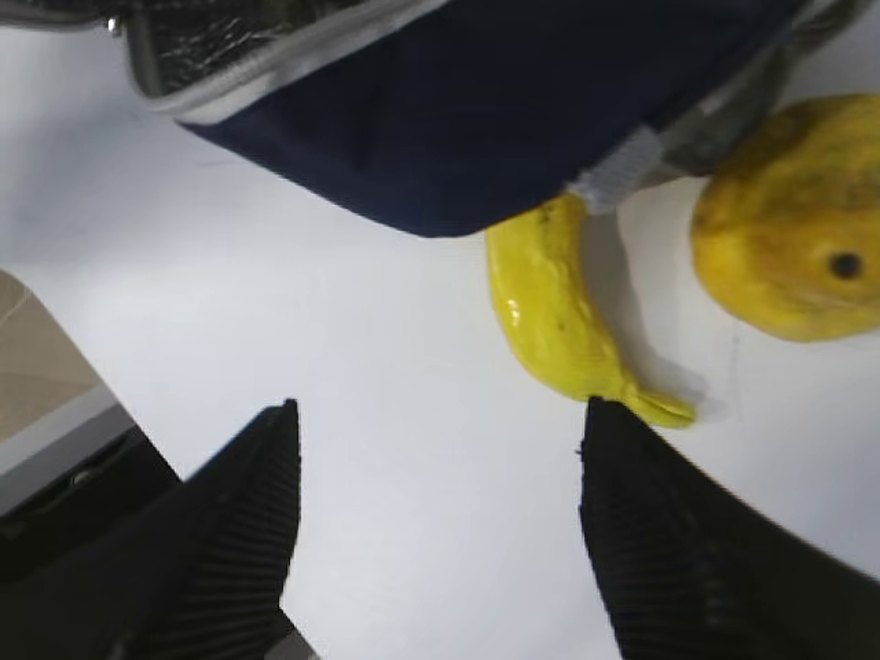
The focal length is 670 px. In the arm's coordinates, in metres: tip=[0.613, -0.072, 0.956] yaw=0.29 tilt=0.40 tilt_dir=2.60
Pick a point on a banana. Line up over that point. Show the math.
Banana: pixel (560, 340)
Spot straight below the gripper: (519, 336)
Offset right in the picture ≈ 0.013 m
Offset up in the picture ≈ -0.001 m
Picture right, in the arm's axes = (cos(yaw), sin(yaw)) = (cos(0.29), sin(0.29)) = (0.958, 0.286)
Picture up, in the arm's axes = (-sin(yaw), cos(yaw)) = (-0.286, 0.958)
Move = offset right × picture right + offset up × picture up = 0.013 × (0.958, 0.286) + (-0.001) × (-0.286, 0.958) = (0.013, 0.003) m
Goal = tip + move = (0.613, -0.072) + (0.013, 0.003) = (0.626, -0.069) m
Distance to move = √(0.013² + 0.003²) = 0.013 m
Already lined up (within 0.02 m)? 0.013 < 0.02, so yes
